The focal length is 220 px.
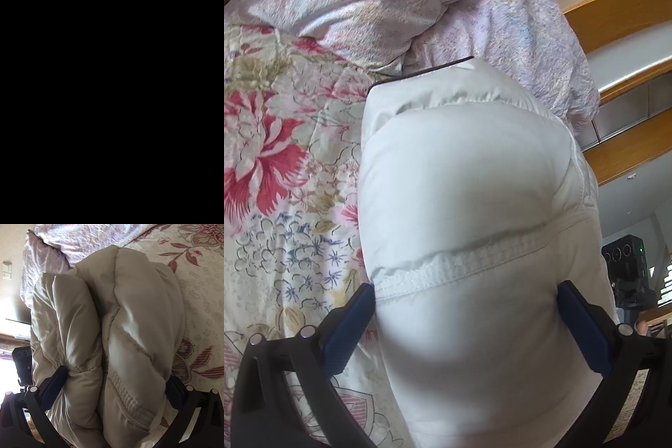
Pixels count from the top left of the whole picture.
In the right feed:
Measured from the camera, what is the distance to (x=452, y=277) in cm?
8.9

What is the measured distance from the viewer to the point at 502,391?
0.251 ft

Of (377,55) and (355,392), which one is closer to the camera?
(355,392)

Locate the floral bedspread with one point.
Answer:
(255, 171)

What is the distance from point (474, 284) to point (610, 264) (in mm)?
301

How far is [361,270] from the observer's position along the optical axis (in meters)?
0.130

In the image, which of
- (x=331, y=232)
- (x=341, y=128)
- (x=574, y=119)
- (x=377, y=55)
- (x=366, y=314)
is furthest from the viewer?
(x=574, y=119)

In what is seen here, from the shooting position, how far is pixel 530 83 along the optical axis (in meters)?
0.311

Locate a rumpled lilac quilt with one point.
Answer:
(486, 36)

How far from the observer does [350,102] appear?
17.4 centimetres

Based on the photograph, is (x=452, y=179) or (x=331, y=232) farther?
(x=331, y=232)

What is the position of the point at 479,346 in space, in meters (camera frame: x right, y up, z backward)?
(0.013, -0.053, -0.083)

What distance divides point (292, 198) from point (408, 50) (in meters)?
0.261

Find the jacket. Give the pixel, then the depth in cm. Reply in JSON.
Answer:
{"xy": [468, 192], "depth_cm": 9.7}

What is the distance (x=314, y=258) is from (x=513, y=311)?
0.373 ft

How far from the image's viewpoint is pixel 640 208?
207.9 cm

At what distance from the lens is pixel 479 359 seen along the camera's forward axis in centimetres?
8.1

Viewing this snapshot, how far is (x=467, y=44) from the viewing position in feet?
0.806

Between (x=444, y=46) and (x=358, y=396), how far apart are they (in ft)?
1.295

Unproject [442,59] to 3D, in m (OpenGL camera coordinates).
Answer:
(-0.014, 0.244, -0.255)
